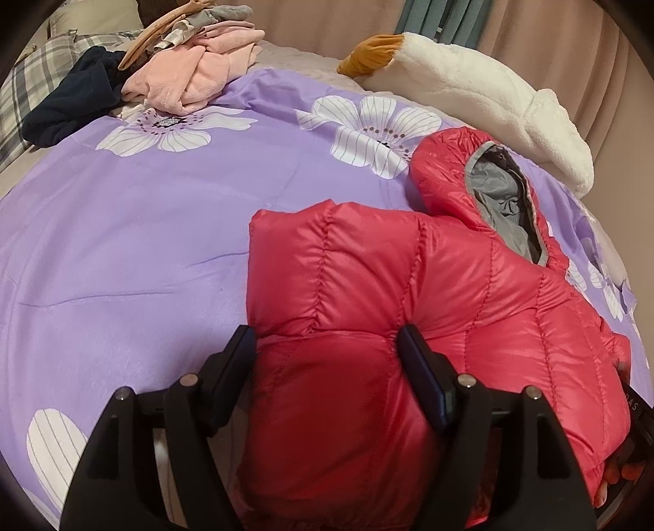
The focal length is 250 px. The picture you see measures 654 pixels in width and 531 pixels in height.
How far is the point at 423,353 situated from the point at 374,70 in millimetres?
516

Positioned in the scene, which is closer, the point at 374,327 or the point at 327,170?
the point at 374,327

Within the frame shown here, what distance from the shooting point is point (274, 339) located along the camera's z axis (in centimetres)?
10.4

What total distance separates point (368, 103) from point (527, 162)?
0.28 meters

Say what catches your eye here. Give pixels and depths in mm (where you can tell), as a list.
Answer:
- dark garment (69, 105)
- purple flowered bedspread (122, 245): 115 mm

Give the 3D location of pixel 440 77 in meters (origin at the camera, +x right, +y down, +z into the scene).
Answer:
(0.194, -0.327, 0.306)

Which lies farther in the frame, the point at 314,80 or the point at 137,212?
the point at 314,80

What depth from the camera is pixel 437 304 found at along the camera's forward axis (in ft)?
0.36

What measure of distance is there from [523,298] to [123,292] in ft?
0.74

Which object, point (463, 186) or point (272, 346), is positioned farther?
point (463, 186)

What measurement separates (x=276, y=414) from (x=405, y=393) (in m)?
0.05

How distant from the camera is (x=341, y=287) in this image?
10.1cm

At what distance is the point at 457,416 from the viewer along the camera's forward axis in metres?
0.06

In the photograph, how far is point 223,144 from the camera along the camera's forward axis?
219 millimetres

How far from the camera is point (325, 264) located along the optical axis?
10.0 cm

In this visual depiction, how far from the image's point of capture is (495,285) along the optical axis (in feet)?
0.38

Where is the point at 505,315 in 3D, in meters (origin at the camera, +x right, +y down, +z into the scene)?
(0.104, 0.028, 0.117)

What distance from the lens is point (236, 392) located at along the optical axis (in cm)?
7.9
